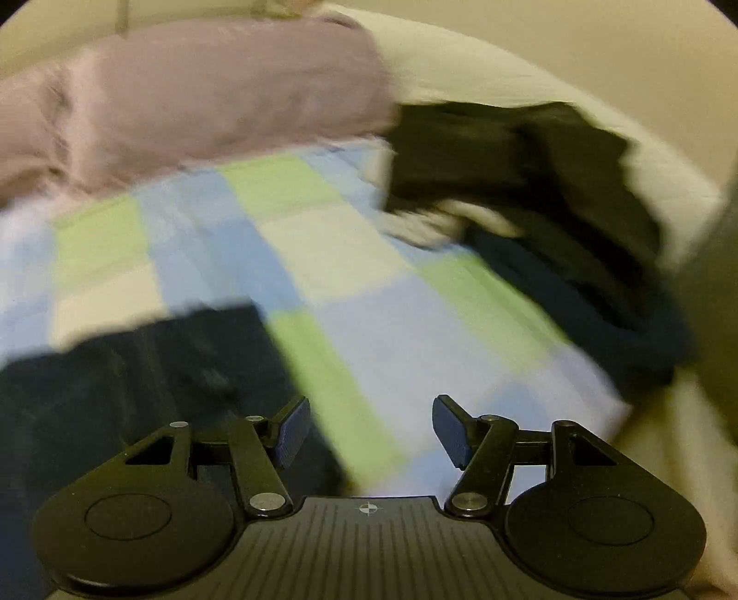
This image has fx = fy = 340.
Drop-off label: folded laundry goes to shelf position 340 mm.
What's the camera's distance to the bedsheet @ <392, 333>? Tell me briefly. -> The bedsheet @ <392, 333> appears at a camera distance of 332 millimetres.
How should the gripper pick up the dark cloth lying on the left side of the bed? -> Pinch a loose fold or edge of the cloth and lift it slowly so it doesn't drag the bed cover along.
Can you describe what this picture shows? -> A black gripper is held over a bed with a checked cover, pinkish pillows and some dark clothes or cloths lying on it.
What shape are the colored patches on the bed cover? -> They are squares or rectangles arranged in a checked pattern.
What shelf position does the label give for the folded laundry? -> The label gives a shelf position of 340 mm.
